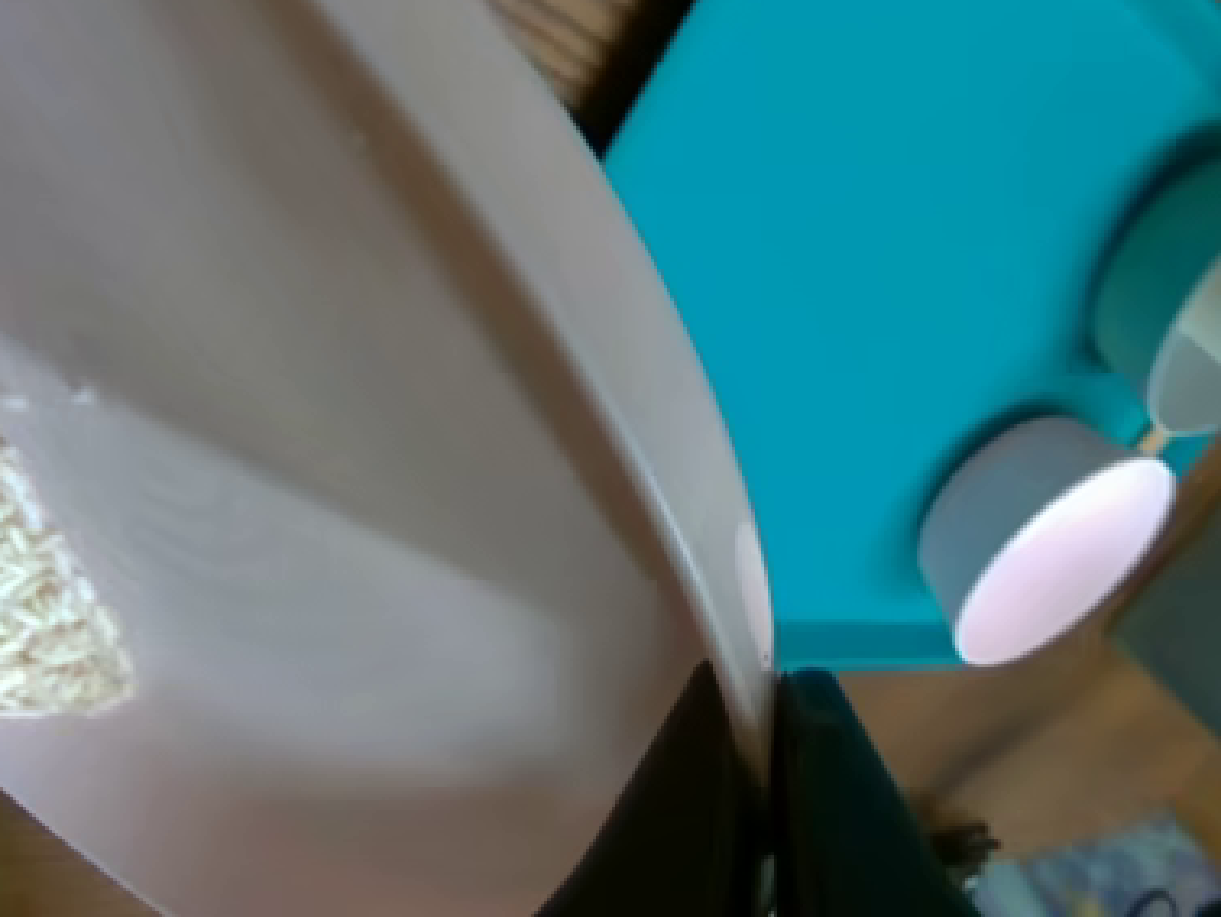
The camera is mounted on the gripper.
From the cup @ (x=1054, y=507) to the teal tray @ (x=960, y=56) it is 194 millimeters.
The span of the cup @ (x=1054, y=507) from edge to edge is 99 millimeters.
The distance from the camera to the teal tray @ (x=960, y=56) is 315 millimeters.
